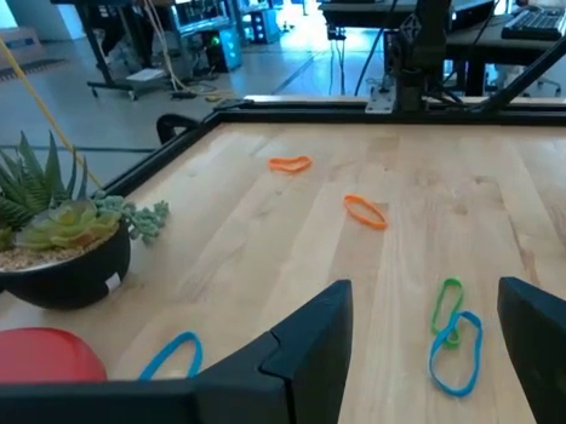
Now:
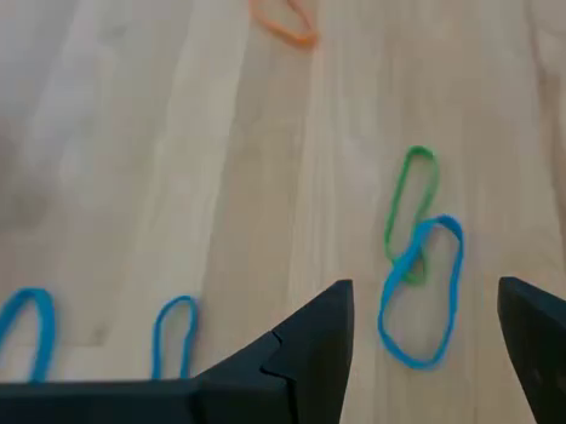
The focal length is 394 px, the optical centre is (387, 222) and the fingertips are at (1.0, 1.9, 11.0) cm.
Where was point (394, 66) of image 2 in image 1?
[434, 241]
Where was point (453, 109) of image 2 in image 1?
[471, 262]
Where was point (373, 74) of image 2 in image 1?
[421, 243]
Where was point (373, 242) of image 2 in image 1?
[424, 324]
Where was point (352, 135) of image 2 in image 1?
[408, 271]
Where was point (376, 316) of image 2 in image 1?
[427, 363]
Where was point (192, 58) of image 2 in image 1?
[309, 229]
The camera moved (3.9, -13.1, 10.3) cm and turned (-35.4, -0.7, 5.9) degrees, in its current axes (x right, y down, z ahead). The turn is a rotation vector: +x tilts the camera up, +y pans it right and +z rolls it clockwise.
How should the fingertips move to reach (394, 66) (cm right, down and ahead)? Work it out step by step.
Same point in image 1: (434, 241)
Lens distortion: small
Without the rotation = (434, 241) rotated by (35.4, 0.7, -5.9) degrees = (436, -37)
Disparity in y = -37 - 66 = -103 px
Pixels from centre = -37 - 222 = -259 px
Depth = (focal length * move down - pixels from centre * move ahead) / disparity = (394 * (-13.1) - (-259) * 10.3) / (-103) = (-5161.4 - (-2667.7)) / (-103) = -2493.7 / (-103) = 24.2 cm
Right of the camera = (x - centre x) * depth / focal length = (394 - 387) * 24.2 / 394 = 0.4 cm
Down from the camera = (y - centre y) * depth / focal length = (66 - 222) * 24.2 / 394 = -9.6 cm
Offset = (right, down, depth) - fingertips = (0.4, -9.6, 24.2) - (1.0, 1.9, 11.0) = (-0.6, -11.5, 13.2) cm
Between the fingers? no
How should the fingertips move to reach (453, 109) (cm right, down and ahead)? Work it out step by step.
Same point in image 1: (471, 262)
Lens distortion: small
Without the rotation = (471, 262) rotated by (35.4, 0.7, -5.9) degrees = (479, -13)
Disparity in y = -13 - 109 = -122 px
Pixels from centre = -13 - 222 = -235 px
Depth = (focal length * move down - pixels from centre * move ahead) / disparity = (394 * (-13.1) - (-235) * 10.3) / (-122) = (-5161.4 - (-2420.5)) / (-122) = -2740.9 / (-122) = 22.5 cm
Right of the camera = (x - centre x) * depth / focal length = (453 - 387) * 22.5 / 394 = 3.8 cm
Down from the camera = (y - centre y) * depth / focal length = (109 - 222) * 22.5 / 394 = -6.5 cm
Offset = (right, down, depth) - fingertips = (3.8, -6.5, 22.5) - (1.0, 1.9, 11.0) = (2.8, -8.4, 11.5) cm
Between the fingers? no
